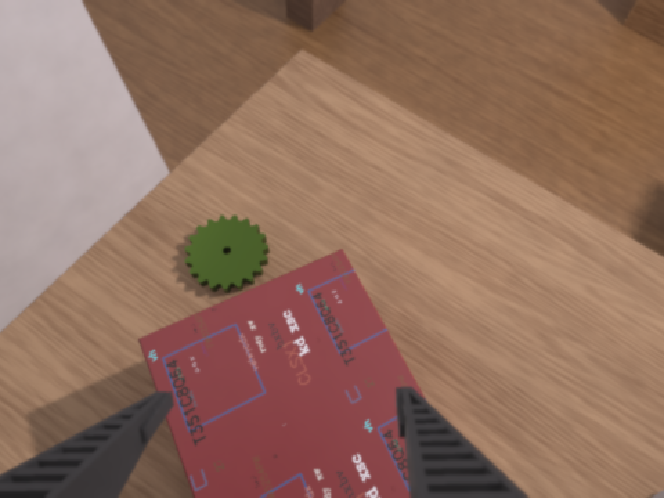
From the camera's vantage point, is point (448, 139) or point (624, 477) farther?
point (448, 139)

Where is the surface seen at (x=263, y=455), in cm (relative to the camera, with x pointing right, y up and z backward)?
(-2.9, -8.8, -18.9)

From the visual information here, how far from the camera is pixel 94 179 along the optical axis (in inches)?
29.22

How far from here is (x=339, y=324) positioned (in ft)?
0.700

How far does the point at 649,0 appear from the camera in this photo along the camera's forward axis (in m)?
1.553

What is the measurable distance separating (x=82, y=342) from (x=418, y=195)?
232mm

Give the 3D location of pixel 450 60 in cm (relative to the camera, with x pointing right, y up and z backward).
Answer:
(42.5, 67.5, -153.5)

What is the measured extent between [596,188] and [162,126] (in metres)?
1.362

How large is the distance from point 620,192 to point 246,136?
1.414 metres

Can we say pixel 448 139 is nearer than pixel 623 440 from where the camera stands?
No

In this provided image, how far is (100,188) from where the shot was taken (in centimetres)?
76.5

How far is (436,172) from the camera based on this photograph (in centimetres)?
32.5

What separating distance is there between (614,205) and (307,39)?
45.73 inches

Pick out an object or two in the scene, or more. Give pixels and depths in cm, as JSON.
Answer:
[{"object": "box", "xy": [287, 390], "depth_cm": 20.0}, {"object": "gear", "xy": [231, 264], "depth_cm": 27.9}]

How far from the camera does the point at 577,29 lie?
5.388 feet

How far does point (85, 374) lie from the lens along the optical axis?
0.258 m

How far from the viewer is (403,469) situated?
188 mm
